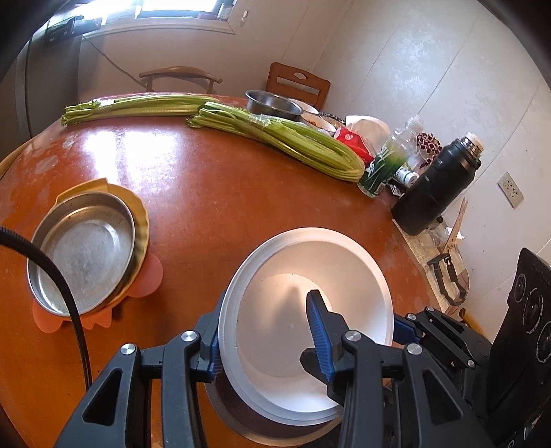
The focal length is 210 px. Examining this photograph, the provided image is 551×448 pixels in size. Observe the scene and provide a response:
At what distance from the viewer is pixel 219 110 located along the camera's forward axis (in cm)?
38.8

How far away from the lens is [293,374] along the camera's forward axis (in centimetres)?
12.2

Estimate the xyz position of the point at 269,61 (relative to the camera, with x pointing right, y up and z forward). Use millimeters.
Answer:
(-25, 1141, 983)

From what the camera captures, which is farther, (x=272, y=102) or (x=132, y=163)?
(x=272, y=102)

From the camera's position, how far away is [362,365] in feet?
0.198

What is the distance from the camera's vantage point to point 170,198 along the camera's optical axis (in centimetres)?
26.2

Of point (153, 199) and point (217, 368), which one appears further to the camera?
point (153, 199)

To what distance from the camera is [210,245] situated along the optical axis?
245 millimetres

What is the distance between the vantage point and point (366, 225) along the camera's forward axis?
1.276 feet

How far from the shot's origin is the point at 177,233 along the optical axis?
0.237 meters

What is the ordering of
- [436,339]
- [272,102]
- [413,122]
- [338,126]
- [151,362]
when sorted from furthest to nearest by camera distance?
[338,126]
[272,102]
[413,122]
[436,339]
[151,362]

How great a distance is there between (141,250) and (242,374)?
15.1 centimetres

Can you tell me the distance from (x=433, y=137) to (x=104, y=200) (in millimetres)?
939

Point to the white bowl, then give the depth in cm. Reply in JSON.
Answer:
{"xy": [275, 327], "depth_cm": 13.2}

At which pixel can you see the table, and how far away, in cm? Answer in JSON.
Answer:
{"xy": [213, 193], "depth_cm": 29.5}

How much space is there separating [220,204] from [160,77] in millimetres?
1177

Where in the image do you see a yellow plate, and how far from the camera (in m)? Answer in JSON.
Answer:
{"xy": [139, 220], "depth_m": 0.179}

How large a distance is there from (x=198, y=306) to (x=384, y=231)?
1.256ft

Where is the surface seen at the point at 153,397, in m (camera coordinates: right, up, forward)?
(-0.108, -0.141, 0.128)

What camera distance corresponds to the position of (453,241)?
0.467 m

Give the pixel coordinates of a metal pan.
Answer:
(82,251)
